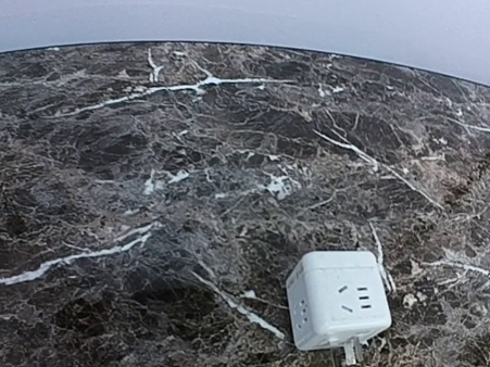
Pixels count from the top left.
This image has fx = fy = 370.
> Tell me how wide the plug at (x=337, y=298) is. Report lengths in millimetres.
70
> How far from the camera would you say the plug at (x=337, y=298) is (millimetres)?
236
